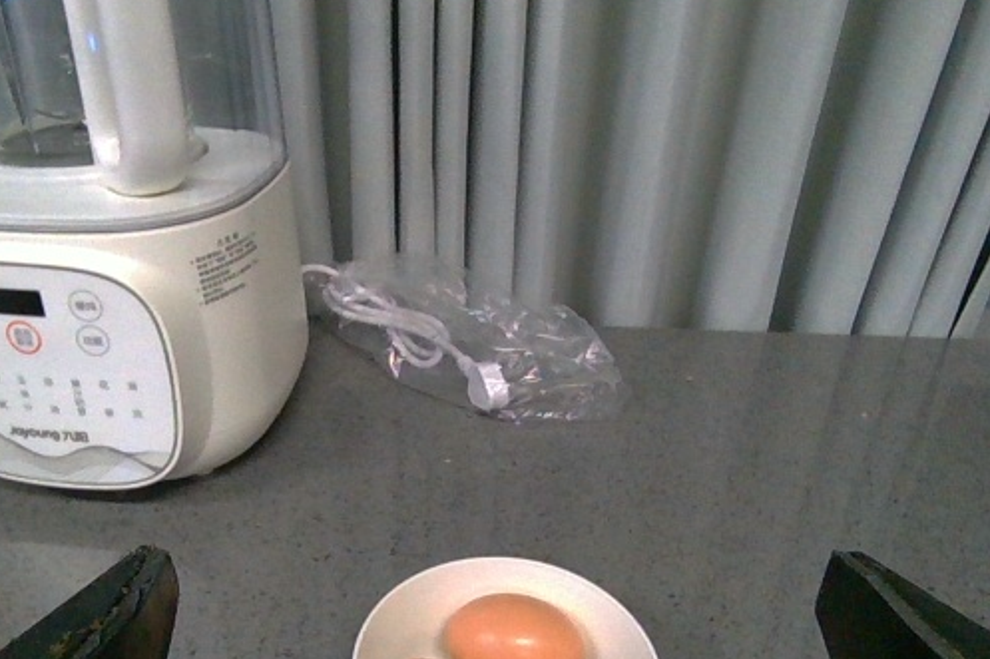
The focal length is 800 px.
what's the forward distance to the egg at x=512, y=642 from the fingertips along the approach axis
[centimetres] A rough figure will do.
15 centimetres
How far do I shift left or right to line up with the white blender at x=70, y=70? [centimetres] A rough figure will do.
left 19 centimetres
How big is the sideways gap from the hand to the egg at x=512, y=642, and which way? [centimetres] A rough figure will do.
right 3 centimetres
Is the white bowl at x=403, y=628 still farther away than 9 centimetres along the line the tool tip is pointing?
yes
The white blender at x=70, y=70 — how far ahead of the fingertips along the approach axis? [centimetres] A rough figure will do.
36 centimetres
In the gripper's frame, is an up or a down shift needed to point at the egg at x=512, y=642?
down
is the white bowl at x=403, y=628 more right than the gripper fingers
no
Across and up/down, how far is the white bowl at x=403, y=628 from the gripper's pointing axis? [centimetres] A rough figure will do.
left 2 centimetres, then down 18 centimetres
